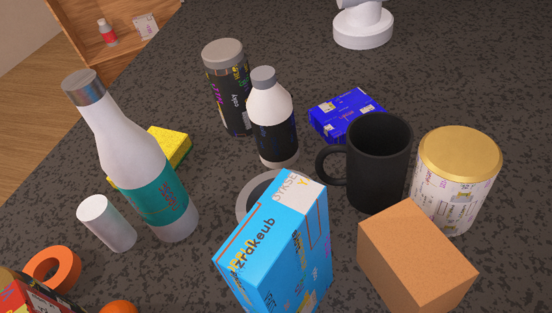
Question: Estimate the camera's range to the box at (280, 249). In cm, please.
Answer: Somewhere near 23.0 cm.

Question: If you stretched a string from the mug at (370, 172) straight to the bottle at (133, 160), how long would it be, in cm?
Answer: Best guess: 23.9 cm.

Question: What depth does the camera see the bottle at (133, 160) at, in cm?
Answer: Looks like 34.3 cm.

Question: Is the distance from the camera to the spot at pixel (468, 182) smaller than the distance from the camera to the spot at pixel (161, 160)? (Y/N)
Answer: Y

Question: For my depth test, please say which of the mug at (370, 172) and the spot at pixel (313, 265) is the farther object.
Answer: The mug at (370, 172) is further.

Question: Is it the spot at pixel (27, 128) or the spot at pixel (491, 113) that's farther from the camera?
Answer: The spot at pixel (27, 128) is more distant.

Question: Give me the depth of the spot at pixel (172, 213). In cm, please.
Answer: The camera is 41.1 cm from the spot at pixel (172, 213).

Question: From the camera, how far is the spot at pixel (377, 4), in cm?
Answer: That's 61.9 cm.

